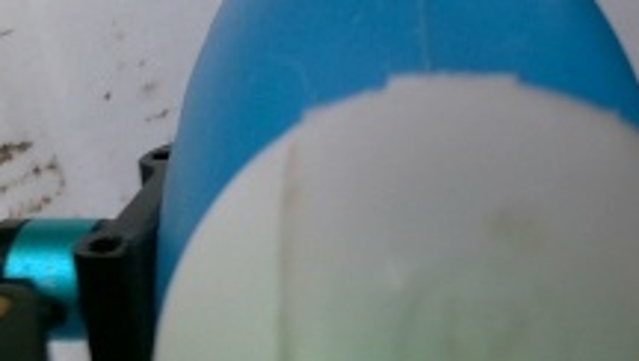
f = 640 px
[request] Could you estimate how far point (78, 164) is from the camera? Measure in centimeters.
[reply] 23.5 cm
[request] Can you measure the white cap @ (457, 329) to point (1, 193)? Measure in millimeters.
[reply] 215 mm
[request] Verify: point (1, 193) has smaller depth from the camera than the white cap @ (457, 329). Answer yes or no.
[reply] No
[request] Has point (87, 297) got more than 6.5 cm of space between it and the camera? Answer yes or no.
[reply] Yes
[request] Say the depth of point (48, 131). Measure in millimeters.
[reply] 237 mm
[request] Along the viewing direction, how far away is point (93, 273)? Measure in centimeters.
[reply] 9.0 cm
